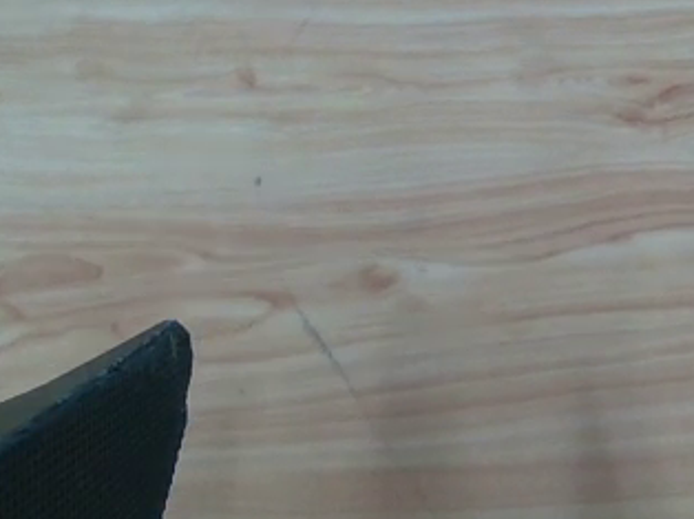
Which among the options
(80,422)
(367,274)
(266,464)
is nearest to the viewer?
(80,422)

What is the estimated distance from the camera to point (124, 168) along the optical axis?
0.890 ft

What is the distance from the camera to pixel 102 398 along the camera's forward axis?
119mm

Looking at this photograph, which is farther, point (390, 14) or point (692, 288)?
point (390, 14)

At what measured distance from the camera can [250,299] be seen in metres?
0.247

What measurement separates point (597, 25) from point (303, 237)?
122 mm

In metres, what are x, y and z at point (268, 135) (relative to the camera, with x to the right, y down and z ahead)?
(-0.024, -0.039, 0.271)

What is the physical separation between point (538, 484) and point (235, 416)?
81mm

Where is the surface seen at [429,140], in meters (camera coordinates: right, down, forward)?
(0.026, -0.037, 0.264)

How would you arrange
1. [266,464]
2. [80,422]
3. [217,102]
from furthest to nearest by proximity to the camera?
[217,102] → [266,464] → [80,422]

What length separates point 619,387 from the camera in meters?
0.223

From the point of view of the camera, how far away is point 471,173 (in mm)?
257

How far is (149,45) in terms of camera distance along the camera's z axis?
0.957 feet

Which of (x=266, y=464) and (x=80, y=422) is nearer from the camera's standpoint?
(x=80, y=422)

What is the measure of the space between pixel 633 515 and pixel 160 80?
0.195 m

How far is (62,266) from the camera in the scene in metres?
0.258

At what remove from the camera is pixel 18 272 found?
0.849 feet

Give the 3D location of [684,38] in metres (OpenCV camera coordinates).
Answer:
(0.112, -0.073, 0.271)

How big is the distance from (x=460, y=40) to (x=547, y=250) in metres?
0.081

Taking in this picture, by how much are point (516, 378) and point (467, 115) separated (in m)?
0.087

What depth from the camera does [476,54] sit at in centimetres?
27.7

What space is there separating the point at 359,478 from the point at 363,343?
0.037m
